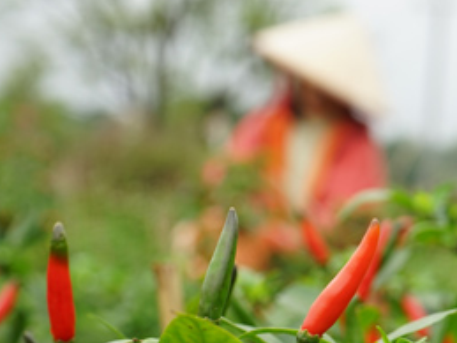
How far does the red jacket at 336,160 sit from the conical straw hat at 327,57 in m? Answer in JSON.
Answer: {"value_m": 0.31}
So how far is the spot at 343,167 from the spot at 309,105 in m? Answer in JSON.
Answer: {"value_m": 0.28}
Depth reading at the blurred farmer at 309,131 in m? Answer in JSON.
Answer: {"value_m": 3.67}
